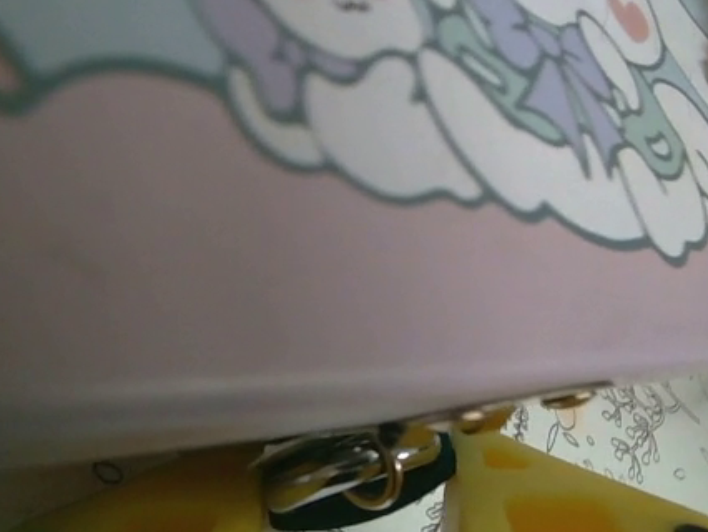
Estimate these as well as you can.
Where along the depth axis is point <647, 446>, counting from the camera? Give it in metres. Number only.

0.194

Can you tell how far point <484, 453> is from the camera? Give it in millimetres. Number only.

84

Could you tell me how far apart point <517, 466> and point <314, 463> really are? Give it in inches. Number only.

1.0

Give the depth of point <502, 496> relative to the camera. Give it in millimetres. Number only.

73

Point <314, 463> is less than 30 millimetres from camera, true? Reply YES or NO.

NO

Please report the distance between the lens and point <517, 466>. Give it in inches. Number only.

3.1

